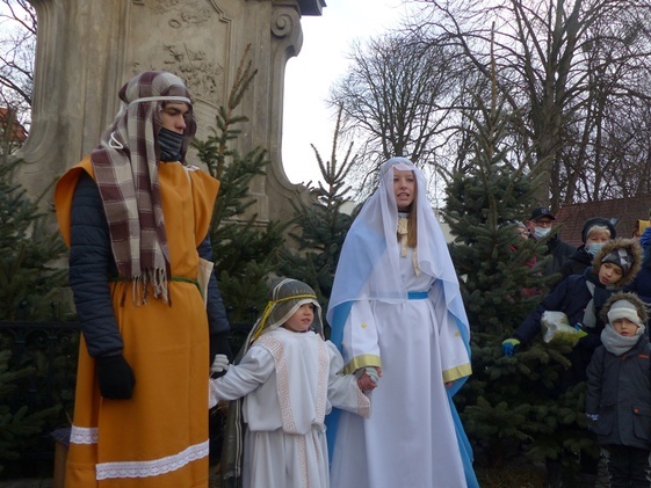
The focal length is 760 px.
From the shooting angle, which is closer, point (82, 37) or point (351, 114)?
point (82, 37)

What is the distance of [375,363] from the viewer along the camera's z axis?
404cm

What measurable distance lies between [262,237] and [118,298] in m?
2.97

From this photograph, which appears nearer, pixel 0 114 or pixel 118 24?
pixel 118 24

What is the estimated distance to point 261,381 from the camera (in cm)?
388

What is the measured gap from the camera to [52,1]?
7080mm

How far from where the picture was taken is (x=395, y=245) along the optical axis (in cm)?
436

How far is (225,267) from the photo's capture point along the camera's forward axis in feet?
19.2

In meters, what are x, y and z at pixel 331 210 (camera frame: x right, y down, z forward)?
(0.05, -0.27, 6.12)

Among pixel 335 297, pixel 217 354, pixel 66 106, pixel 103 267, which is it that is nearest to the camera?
pixel 103 267

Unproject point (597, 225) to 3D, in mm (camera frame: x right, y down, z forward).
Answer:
(2385, -163, 6555)

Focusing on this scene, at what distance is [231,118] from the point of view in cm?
573

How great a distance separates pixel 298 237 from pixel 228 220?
742 mm

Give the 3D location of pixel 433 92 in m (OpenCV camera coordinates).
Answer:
(3.14, -4.42, 21.87)

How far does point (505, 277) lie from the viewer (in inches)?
210

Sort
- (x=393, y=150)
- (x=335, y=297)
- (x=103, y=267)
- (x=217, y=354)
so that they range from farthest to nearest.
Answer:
(x=393, y=150), (x=335, y=297), (x=217, y=354), (x=103, y=267)

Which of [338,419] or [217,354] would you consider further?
[338,419]

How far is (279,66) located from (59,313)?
367cm

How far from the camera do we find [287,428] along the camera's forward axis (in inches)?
151

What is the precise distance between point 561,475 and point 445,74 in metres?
17.4

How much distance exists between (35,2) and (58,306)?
11.1 ft

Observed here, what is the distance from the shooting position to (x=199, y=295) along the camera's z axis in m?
3.22

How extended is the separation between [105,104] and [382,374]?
13.8 ft
